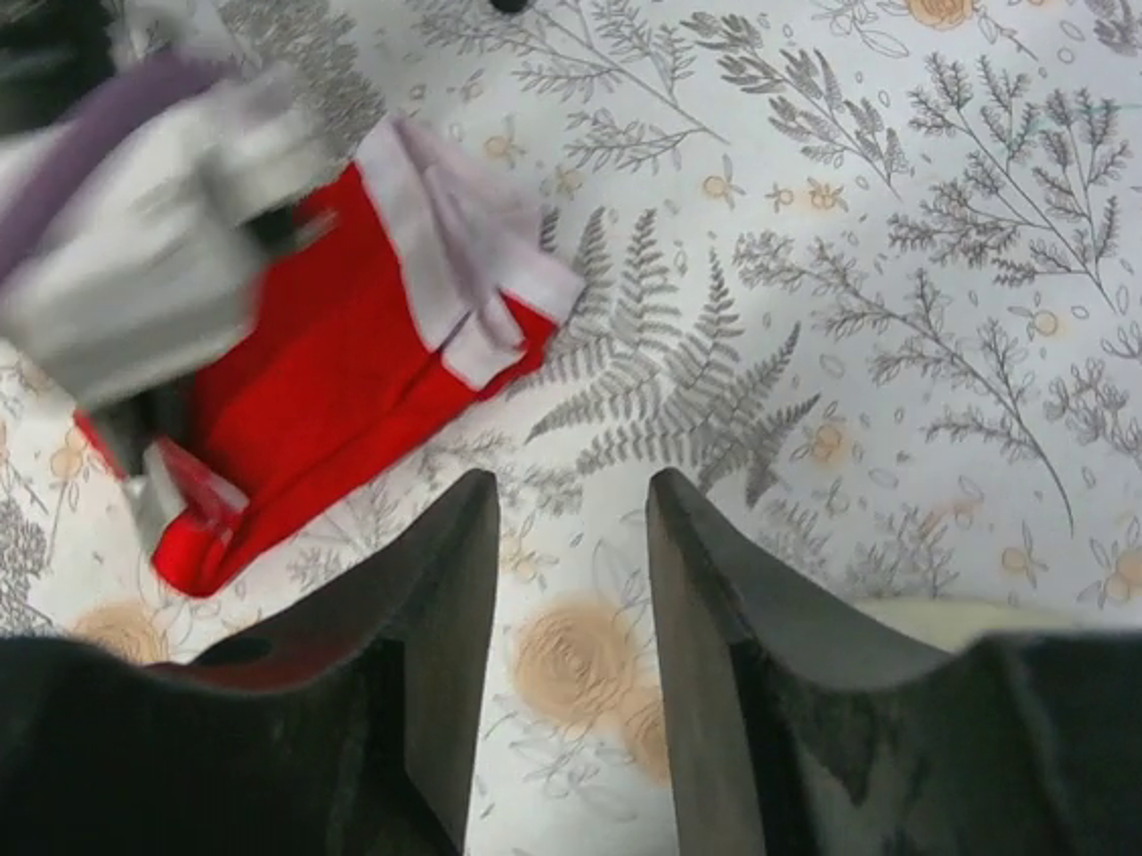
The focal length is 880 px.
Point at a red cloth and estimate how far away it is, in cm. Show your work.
Pixel: (414, 309)
Edge pixels: (152, 560), (510, 192)
Apparent size = sqrt((510 - 152)^2 + (560 - 192)^2) = 513 px
Real size: about 18.6 cm
Distance = focal length * real size / apparent size = 880 * 18.6 / 513 = 31.9 cm
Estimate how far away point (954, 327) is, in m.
0.330
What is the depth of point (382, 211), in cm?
32.8
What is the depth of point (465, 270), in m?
0.328
